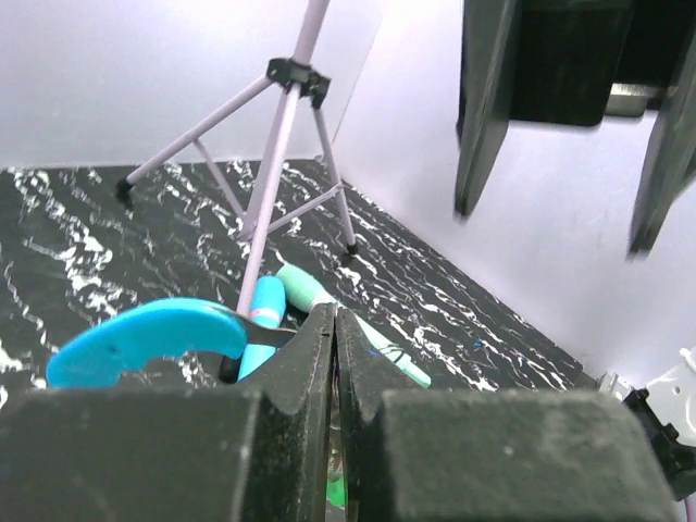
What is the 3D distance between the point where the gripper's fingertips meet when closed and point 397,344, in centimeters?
45.2

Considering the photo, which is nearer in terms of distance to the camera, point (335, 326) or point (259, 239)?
point (335, 326)

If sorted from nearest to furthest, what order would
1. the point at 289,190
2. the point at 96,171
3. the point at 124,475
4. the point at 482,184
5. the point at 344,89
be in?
the point at 124,475, the point at 482,184, the point at 96,171, the point at 289,190, the point at 344,89

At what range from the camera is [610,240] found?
27.08 inches

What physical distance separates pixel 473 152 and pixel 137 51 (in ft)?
2.014

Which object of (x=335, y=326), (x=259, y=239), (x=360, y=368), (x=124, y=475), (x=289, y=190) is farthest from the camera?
(x=289, y=190)

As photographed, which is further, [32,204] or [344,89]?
[344,89]

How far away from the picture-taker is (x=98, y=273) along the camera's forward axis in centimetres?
48.1

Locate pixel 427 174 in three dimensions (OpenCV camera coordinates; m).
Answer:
(0.180, -0.185, 0.874)

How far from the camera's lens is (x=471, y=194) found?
0.146 meters

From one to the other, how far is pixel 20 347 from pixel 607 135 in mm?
812

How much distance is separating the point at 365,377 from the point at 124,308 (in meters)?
0.442

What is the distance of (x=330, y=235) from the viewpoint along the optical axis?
0.750 meters

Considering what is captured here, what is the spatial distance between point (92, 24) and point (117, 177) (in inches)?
8.12

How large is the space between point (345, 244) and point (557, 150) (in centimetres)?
39.1

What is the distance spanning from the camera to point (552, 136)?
2.337 feet

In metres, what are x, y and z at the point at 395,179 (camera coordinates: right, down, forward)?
(0.120, -0.184, 0.929)

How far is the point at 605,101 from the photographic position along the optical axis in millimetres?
173

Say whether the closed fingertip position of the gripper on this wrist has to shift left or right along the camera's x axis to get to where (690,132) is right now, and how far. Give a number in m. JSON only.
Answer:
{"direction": "right", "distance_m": 0.099}

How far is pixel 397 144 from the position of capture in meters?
0.910

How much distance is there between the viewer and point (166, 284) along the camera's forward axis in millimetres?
509

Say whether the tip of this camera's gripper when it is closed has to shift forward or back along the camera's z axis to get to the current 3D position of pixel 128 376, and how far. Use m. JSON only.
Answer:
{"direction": "forward", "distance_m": 0.251}

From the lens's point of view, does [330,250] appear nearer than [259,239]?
No

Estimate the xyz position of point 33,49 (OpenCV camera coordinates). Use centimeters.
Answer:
(-37.1, -26.0, 50.8)

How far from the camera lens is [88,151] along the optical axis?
2.066 feet

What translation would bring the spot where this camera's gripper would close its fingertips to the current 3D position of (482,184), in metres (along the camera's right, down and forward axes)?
(0.053, -0.047, 0.004)

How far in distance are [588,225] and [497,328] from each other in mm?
229
